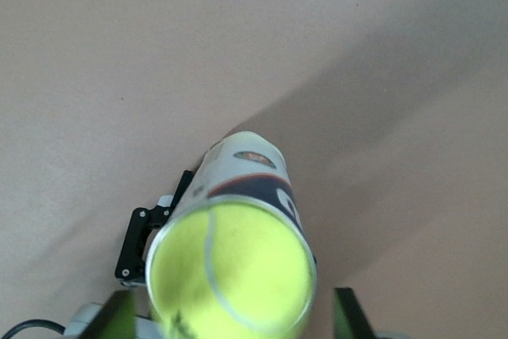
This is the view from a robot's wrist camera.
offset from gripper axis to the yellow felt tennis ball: 2 mm left; 8 mm up
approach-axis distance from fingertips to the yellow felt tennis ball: 12 mm
